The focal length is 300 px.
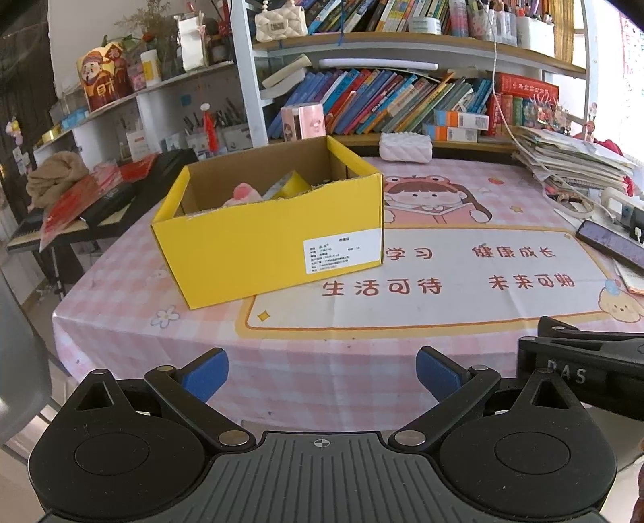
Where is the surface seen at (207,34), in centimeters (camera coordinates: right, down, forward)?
(-32.8, -68.0, 58.7)

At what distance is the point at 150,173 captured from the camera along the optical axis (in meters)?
0.683

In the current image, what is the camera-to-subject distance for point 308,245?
12.23 inches

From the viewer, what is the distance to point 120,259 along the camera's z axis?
17.42 inches

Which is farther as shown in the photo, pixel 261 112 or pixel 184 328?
pixel 261 112

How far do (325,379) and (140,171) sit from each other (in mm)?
781

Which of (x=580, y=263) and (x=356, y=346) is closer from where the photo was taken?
(x=356, y=346)

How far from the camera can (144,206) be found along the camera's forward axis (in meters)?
0.614

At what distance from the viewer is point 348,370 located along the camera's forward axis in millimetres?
273

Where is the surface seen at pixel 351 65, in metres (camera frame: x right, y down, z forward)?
(0.069, -0.529, 0.611)

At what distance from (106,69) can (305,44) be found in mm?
674

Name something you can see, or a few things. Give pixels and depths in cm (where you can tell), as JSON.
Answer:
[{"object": "yellow packet", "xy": [292, 186]}, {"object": "keyboard stand", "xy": [139, 206], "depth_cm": 60.5}, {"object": "pink checked tablecloth", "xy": [362, 362], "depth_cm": 26.4}, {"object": "yellow cardboard box", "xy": [268, 237], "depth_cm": 29.3}]

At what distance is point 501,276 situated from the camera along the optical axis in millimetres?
318

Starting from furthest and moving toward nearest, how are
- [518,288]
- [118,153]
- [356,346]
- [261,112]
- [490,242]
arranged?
[118,153] → [261,112] → [490,242] → [518,288] → [356,346]

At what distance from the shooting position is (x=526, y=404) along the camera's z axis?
0.207 feet

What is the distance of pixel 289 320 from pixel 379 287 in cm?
10.4

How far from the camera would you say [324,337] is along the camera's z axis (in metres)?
0.279

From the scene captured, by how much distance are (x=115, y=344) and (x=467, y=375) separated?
414 mm
